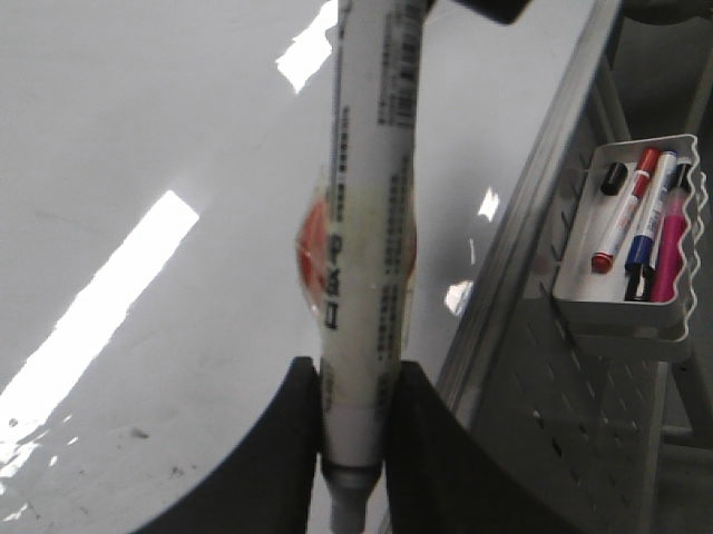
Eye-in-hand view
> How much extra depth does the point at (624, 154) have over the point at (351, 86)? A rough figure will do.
18 inches
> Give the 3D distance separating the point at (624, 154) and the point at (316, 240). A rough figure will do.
21 inches
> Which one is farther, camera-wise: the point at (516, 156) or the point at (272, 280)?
The point at (516, 156)
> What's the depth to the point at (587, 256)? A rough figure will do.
20 inches
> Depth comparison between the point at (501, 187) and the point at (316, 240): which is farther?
The point at (501, 187)
